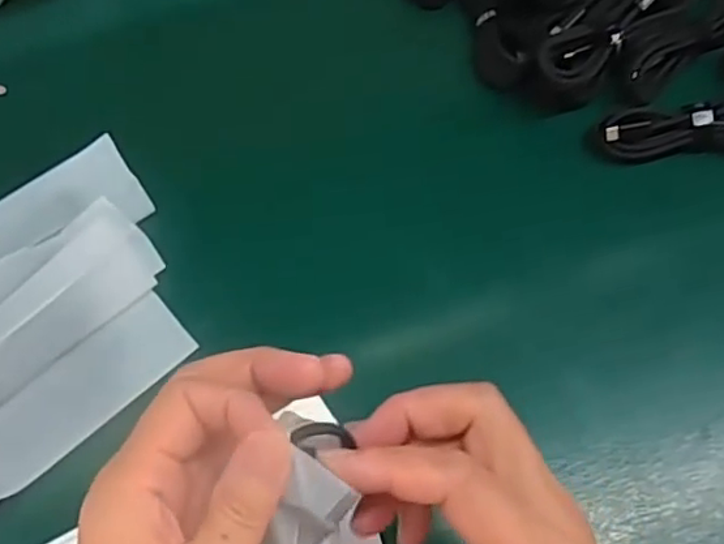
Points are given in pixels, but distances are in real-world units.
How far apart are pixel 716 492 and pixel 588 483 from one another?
5.9 cm

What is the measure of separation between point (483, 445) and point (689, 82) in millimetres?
331

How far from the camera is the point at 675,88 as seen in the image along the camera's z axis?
1.577 feet

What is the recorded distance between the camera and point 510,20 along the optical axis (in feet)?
1.60

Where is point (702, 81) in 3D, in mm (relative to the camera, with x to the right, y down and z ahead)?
(212, -120, 476)

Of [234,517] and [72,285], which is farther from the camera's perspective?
[72,285]

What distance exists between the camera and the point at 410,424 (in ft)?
0.85

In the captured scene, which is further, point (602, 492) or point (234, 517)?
point (602, 492)

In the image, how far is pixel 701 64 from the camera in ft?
1.58

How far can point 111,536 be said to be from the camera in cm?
21.5

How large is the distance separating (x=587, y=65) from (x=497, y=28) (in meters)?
0.07

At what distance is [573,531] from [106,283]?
25.1 centimetres

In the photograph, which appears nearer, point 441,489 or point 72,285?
point 441,489

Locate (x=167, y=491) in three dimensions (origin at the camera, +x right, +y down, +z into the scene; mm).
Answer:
(-61, 69, 226)

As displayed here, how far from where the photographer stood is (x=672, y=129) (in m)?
0.45

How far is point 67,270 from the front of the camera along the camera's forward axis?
1.205 feet

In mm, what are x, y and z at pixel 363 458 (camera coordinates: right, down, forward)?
(0, 60, 239)

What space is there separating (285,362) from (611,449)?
0.20m

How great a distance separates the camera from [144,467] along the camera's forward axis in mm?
223

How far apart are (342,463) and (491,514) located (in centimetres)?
4.8

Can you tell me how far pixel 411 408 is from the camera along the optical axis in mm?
259
